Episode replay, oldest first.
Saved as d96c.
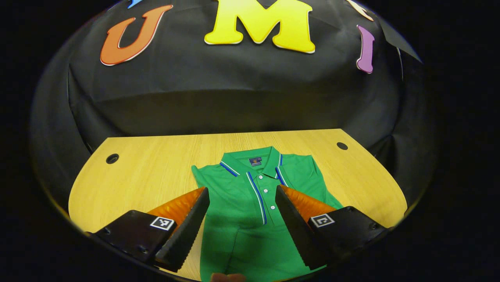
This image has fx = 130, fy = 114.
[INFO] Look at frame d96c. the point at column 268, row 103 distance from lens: 374 millimetres
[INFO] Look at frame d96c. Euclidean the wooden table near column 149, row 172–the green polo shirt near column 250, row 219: 285 millimetres
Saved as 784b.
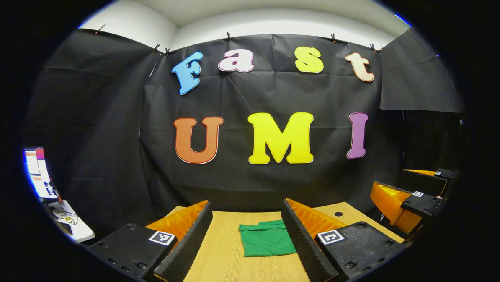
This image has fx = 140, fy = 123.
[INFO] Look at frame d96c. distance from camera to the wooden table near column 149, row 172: 246 millimetres
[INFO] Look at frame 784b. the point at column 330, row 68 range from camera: 570 millimetres
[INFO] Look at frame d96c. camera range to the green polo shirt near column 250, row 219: 189 millimetres
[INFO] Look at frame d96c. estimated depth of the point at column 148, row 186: 208 millimetres
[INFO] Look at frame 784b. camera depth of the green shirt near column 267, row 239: 400 millimetres
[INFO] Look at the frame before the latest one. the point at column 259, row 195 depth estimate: 231 millimetres
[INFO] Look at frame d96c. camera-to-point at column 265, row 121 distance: 420 millimetres
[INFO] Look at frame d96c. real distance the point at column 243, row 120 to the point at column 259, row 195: 268 millimetres
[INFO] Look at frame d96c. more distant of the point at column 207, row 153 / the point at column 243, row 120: the point at column 243, row 120
